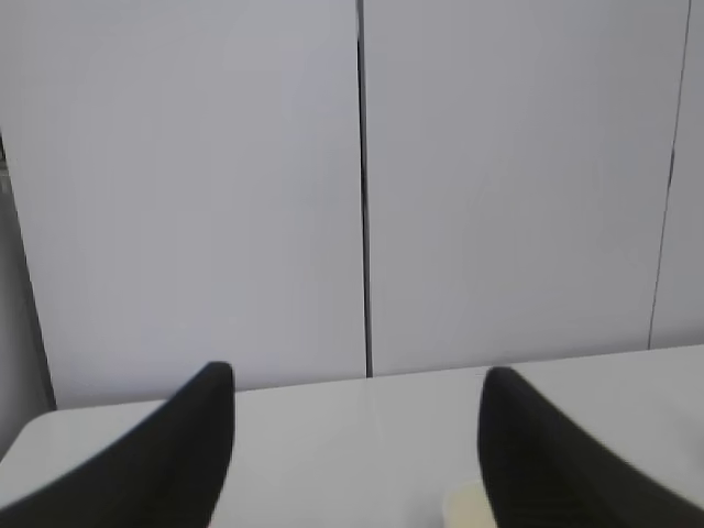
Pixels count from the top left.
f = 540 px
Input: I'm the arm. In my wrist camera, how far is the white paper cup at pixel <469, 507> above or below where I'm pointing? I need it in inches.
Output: 8.7 down
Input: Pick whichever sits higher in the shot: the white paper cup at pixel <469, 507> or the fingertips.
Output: the fingertips
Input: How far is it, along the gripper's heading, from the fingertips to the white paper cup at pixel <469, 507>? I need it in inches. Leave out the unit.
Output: 7.0
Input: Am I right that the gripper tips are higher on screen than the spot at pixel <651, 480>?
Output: yes
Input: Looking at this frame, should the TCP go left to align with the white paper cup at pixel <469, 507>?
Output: no
